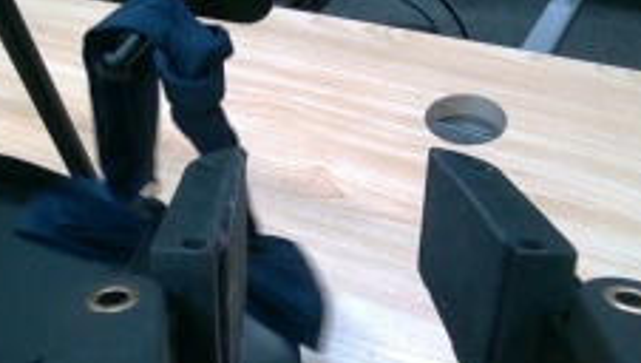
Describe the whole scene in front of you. Your two dark gripper fingers are open above a light wood-grain tabletop with a round hole in it. On the left, a dark blue cloth is draped over a black rod-like support and hangs down behind one of the fingers. Part of a dark floor and some cables can be seen beyond the table.
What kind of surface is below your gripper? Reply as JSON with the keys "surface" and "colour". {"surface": "wood-grain tabletop", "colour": "light brown"}
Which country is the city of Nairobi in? Kenya
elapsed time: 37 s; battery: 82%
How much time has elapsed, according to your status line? 37 seconds
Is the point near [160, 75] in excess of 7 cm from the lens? Yes.
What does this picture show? It shows your open gripper over a light wooden-looking table, with a dark blue cloth hanging from a black support on the left.
